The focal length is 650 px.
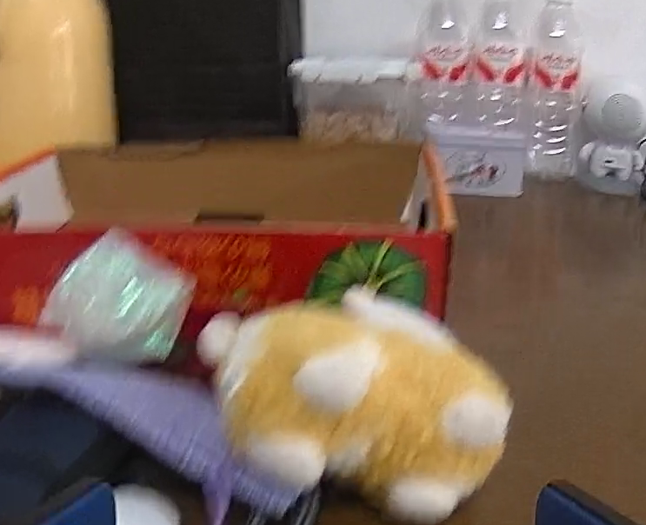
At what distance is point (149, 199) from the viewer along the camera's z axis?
1.794 ft

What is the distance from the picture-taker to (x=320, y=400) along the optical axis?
0.19 m

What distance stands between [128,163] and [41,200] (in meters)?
0.08

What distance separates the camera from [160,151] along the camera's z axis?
529mm

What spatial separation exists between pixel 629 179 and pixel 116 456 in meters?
0.66

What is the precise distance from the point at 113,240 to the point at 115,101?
0.47m

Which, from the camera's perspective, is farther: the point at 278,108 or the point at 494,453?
the point at 278,108

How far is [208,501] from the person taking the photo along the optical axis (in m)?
0.23

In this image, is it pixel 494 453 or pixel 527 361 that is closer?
pixel 494 453

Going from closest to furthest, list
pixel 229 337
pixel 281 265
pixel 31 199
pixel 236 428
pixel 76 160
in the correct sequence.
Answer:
1. pixel 236 428
2. pixel 229 337
3. pixel 281 265
4. pixel 31 199
5. pixel 76 160

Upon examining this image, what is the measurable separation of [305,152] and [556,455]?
13.12 inches

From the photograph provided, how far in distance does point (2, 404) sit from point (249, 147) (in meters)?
0.31

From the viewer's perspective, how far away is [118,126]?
0.70m

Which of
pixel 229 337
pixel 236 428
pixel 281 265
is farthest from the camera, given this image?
pixel 281 265

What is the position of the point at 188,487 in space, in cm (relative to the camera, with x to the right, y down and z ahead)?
(-5.2, 8.6, 23.5)

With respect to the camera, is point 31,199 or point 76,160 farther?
point 76,160

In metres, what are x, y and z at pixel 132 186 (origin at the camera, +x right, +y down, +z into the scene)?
(-0.164, -0.068, 0.543)

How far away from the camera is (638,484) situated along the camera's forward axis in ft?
0.76

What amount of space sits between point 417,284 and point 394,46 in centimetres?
50.2

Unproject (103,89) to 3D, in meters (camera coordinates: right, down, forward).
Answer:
(-0.217, -0.176, 0.606)

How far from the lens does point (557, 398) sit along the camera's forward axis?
0.30 m

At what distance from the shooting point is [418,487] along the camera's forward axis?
0.664 ft

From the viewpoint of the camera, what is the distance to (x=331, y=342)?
193 millimetres
